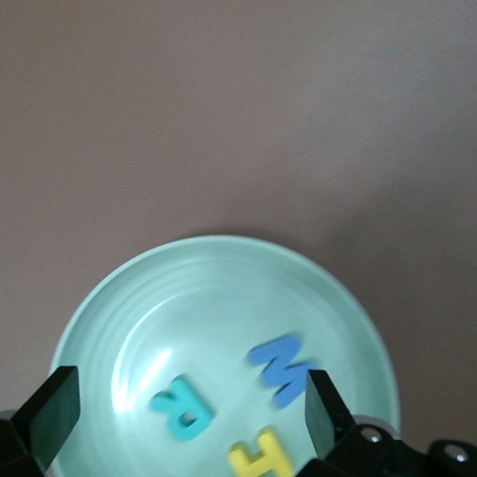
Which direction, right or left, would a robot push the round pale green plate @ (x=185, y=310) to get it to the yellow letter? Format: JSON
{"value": "right"}
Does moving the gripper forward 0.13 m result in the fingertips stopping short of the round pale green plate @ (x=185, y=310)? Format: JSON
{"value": false}
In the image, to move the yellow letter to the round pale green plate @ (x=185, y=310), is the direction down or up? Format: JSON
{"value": "up"}
